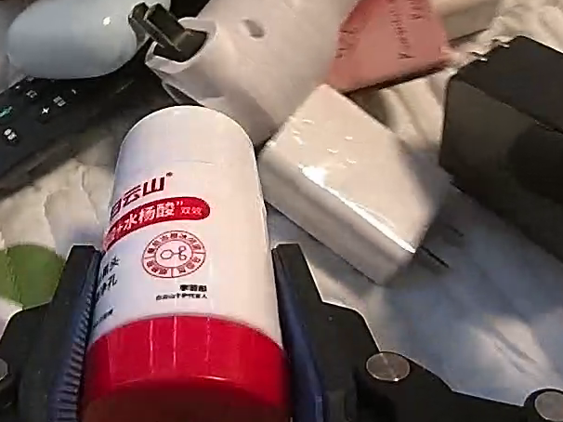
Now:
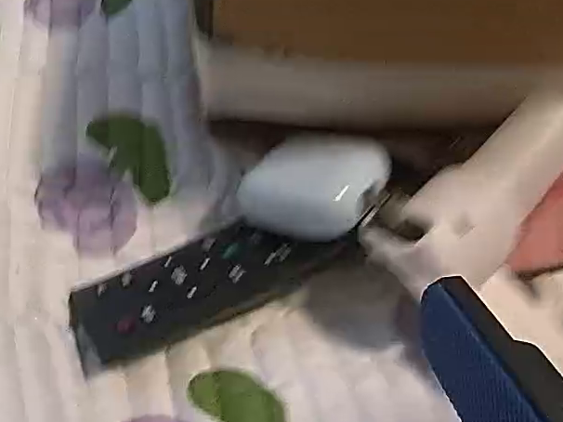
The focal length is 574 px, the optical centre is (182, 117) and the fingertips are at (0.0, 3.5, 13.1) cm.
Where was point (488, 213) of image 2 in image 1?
[289, 15]
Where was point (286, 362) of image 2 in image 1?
[86, 225]
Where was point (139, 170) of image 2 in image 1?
out of view
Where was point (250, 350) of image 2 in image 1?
[45, 219]
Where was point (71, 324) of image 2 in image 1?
out of view
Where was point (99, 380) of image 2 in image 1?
out of view
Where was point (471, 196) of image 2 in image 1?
out of view
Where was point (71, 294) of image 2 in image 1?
out of view
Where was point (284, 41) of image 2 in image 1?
out of view
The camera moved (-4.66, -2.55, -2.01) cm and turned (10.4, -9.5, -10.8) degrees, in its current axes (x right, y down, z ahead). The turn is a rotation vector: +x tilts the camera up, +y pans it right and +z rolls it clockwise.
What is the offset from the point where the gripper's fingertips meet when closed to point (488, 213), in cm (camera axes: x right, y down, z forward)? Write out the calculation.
Same point in image 1: (289, 15)
Lens distortion: too large to triangulate
Depth by eye ≈ 17.5 cm
Right of the camera ≈ 10.5 cm
Down from the camera ≈ 3.3 cm
From the fingertips = (right, down, depth) - fingertips = (10.5, 3.3, 17.5) - (0.0, 3.5, 13.1) = (10.5, -0.2, 4.4) cm
Is that point where the fingertips would close? no
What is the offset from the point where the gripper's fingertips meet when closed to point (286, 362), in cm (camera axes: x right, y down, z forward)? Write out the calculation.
Same point in image 1: (86, 225)
Lens distortion: too large to triangulate
Depth by eye ≈ 18.6 cm
Right of the camera ≈ 3.6 cm
Down from the camera ≈ 8.6 cm
From the fingertips = (right, down, depth) - fingertips = (3.6, 8.6, 18.6) - (0.0, 3.5, 13.1) = (3.6, 5.1, 5.5) cm
Is that point where the fingertips would close? no
